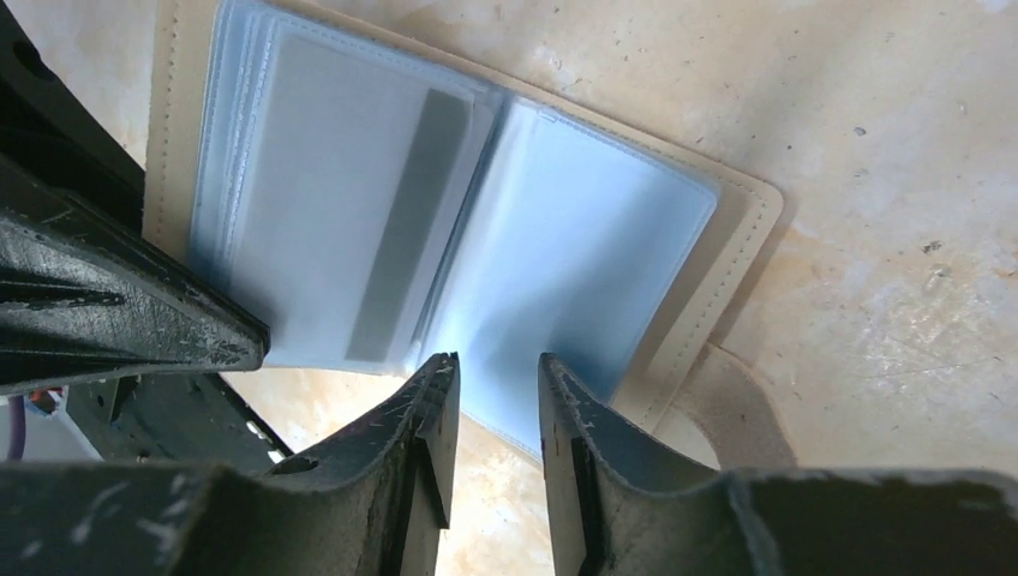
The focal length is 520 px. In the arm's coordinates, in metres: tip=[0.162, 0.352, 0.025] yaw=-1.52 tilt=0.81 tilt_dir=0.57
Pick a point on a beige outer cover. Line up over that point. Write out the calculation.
Beige outer cover: pixel (726, 249)
Going straight down, the gripper lands at: (509, 355)
Error right in the image ≈ 0.058 m
Error up in the image ≈ 0.035 m
Image right, in the arm's axes = (cos(yaw), sin(yaw)) = (cos(-1.52), sin(-1.52)) = (0.051, -0.999)
Image up, in the arm's axes = (-sin(yaw), cos(yaw)) = (0.999, 0.051)
Move = error right · image right + error up · image up = 0.058 · (0.051, -0.999) + 0.035 · (0.999, 0.051) = (0.038, -0.056) m
Goal = tip + move = (0.162, 0.352) + (0.038, -0.056) = (0.200, 0.296) m
Length of the move = √(0.038² + (-0.056)²) = 0.068 m
Lined up before the move (within 0.02 m)? 0.068 ≥ 0.02, so no
